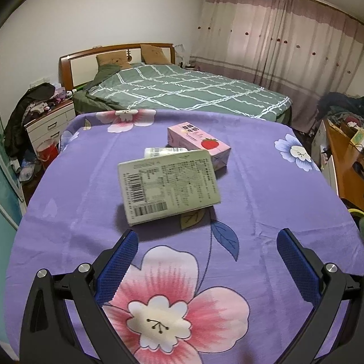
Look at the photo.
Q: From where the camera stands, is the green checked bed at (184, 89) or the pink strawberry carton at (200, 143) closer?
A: The nearer one is the pink strawberry carton.
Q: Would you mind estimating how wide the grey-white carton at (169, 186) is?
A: That'd be about 0.073 m.
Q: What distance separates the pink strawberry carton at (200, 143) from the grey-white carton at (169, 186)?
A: That's roughly 0.117 m.
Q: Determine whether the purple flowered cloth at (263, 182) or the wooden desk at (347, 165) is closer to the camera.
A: The purple flowered cloth, I think.
